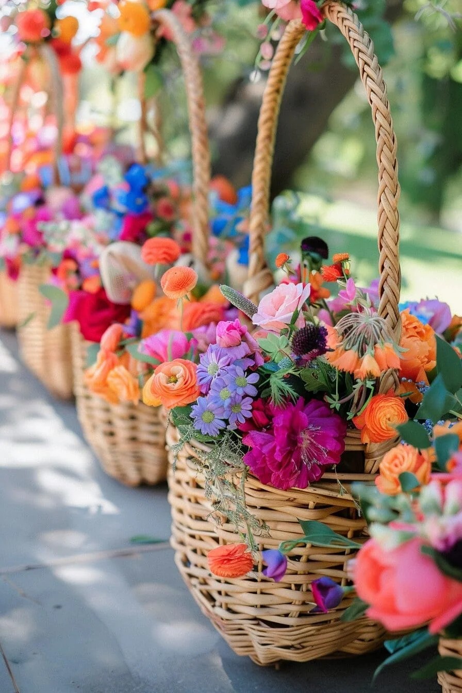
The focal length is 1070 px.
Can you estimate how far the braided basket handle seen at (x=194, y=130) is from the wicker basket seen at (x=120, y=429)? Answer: 12.6 inches
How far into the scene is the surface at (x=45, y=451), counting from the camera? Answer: 49.6 inches
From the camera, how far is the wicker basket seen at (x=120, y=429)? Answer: 44.1 inches
